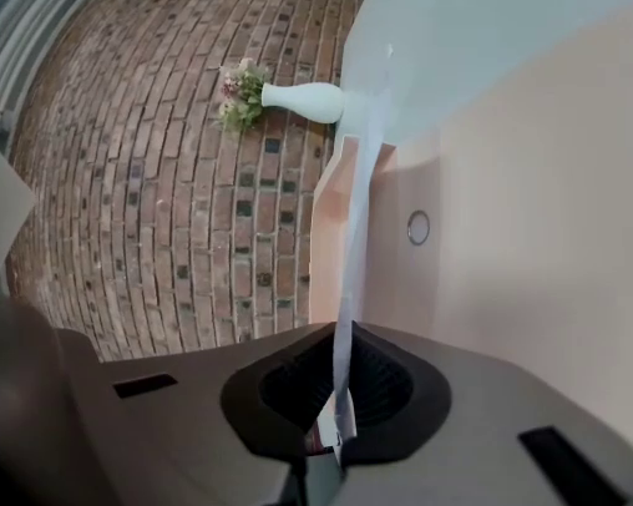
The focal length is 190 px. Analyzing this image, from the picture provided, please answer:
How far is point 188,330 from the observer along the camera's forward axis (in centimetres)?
55.2

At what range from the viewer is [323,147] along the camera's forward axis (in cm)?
52.0

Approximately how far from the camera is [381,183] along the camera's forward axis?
21.0 centimetres

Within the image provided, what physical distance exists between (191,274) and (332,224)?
0.45 meters

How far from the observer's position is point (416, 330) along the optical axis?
15.1cm

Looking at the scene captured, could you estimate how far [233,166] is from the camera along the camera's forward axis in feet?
1.62

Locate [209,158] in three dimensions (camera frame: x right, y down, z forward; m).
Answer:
(-0.319, -0.264, 0.481)

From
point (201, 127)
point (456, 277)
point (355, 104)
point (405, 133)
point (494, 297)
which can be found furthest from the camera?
point (201, 127)

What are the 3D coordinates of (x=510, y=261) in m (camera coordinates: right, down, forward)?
(0.108, 0.008, 0.074)

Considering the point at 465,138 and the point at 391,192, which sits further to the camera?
the point at 391,192

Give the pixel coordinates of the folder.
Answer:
(562, 221)

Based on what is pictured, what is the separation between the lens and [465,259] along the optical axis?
0.349ft

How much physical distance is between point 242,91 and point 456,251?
1.872ft

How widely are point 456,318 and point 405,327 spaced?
0.06 meters

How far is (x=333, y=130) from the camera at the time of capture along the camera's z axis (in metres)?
0.51

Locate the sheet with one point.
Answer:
[356, 233]

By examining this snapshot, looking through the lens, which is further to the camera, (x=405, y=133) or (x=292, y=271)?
(x=292, y=271)

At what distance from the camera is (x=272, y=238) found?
1.786ft
